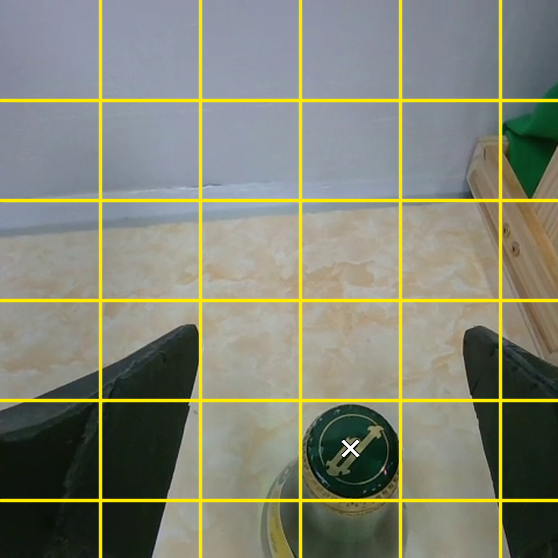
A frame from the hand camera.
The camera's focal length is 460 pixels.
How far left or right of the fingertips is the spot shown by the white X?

0.5 cm right

